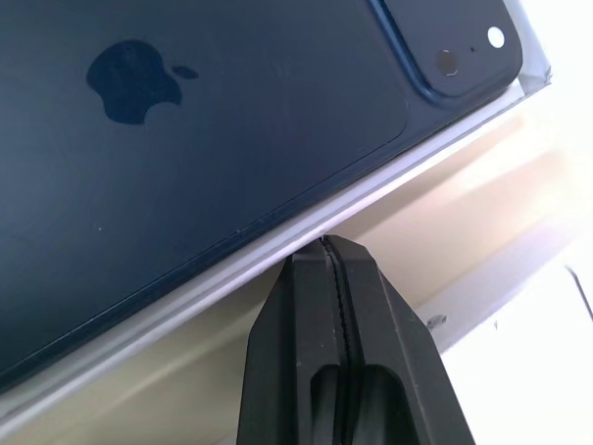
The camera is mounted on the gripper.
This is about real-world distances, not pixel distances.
What is the distance between the spot at x=421, y=104 and the spot at x=359, y=420, measured point to point?
6.9cm

Give me the depth of the spot at x=334, y=98.
8.4cm

How far does the camera sit from the spot at x=359, y=420?
6.2cm

